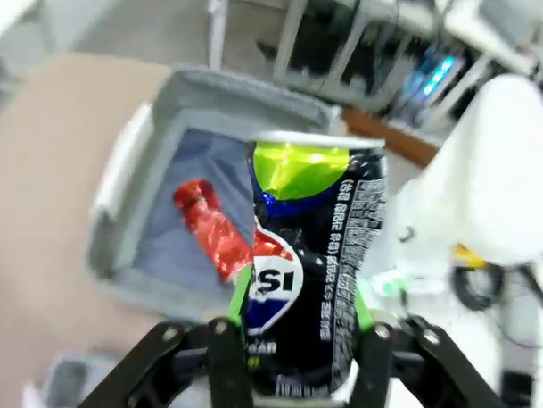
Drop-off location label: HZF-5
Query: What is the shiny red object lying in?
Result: The shiny red object is lying in the grey fabric-like bin.
Query: distance camera the dark blue-black can @ 312,262
Result: 10.3 cm
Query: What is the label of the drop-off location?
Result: The drop-off location label is HZF-5.
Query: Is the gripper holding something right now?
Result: Yes, the gripper is holding a dark can.
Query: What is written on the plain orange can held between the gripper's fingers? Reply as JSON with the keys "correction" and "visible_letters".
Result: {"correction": "The held can is not plain orange; it is mostly black with a lime-green patch and a red, white and blue logo.", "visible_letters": "SI"}
Query: So how far is the dark blue-black can @ 312,262 from the spot @ 211,232?
Result: 26.9 cm
